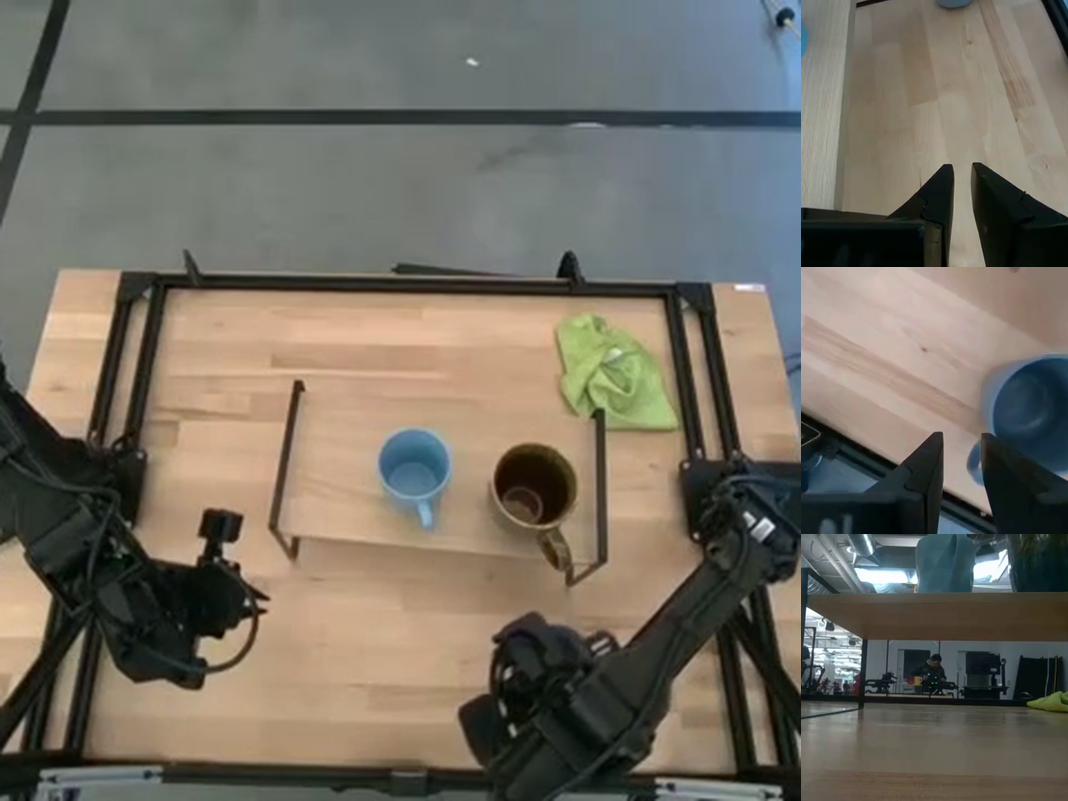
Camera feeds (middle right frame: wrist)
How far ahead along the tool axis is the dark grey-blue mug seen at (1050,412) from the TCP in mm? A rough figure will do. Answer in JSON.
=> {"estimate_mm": 137}
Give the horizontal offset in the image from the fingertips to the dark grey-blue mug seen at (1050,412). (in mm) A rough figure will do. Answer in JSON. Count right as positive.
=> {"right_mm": 103}
